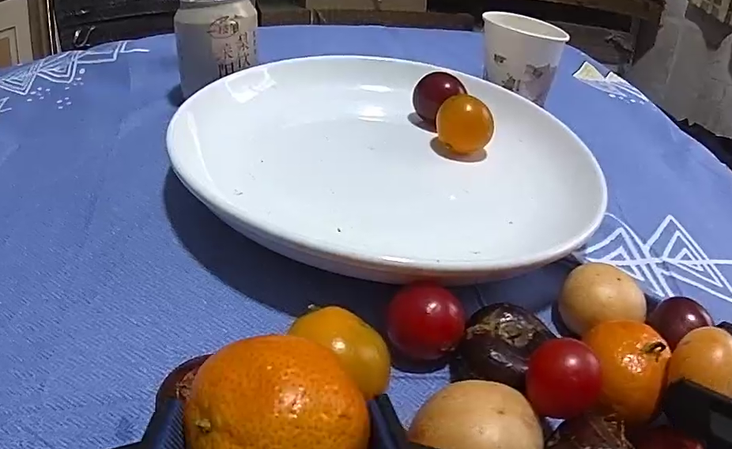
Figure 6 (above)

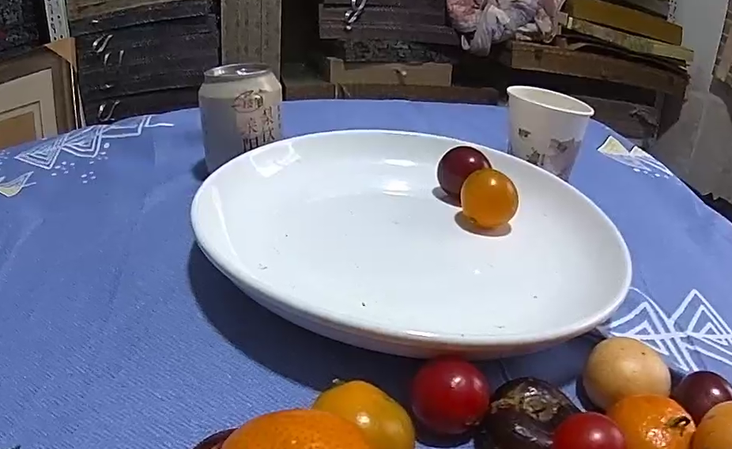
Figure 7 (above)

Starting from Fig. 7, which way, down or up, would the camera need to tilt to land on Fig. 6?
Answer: down
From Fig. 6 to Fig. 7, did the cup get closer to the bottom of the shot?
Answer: yes
